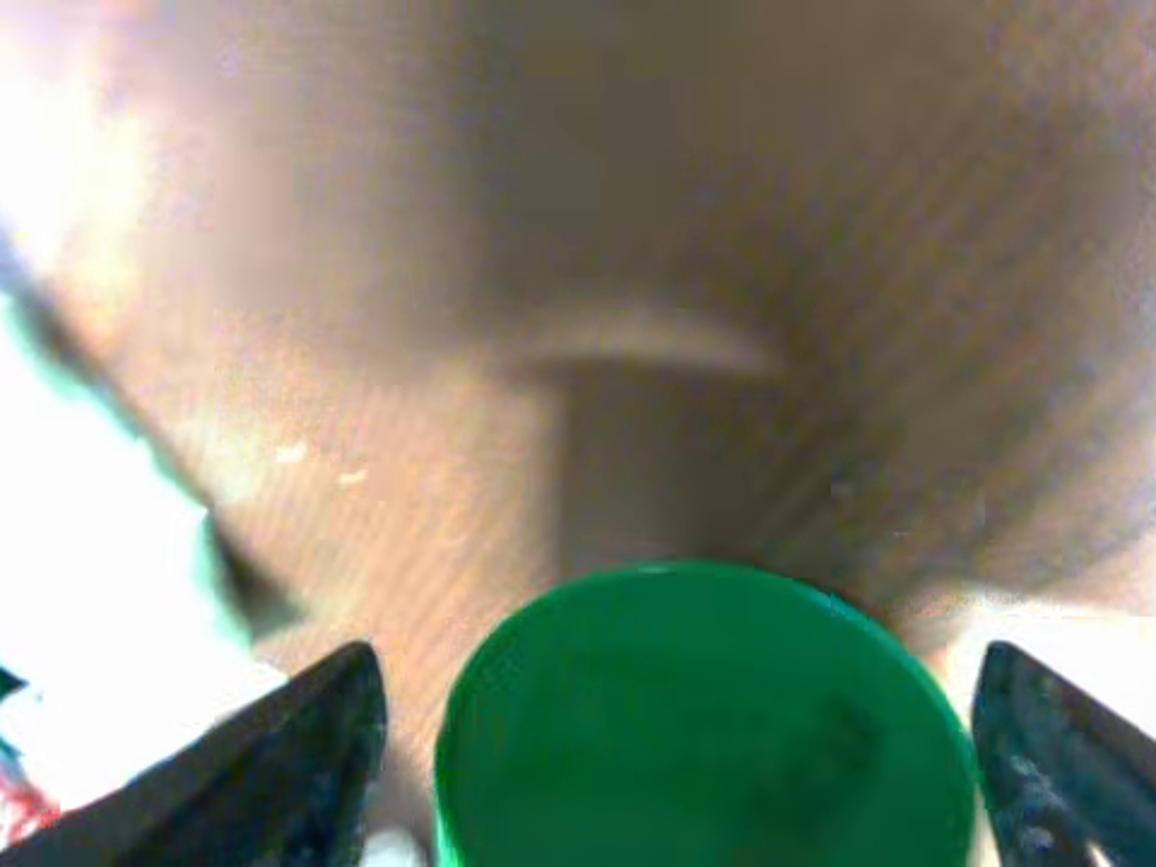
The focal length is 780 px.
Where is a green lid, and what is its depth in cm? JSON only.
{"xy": [702, 723], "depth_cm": 9.8}
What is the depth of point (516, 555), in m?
0.151
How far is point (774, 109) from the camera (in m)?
0.096
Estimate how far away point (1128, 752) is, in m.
0.065
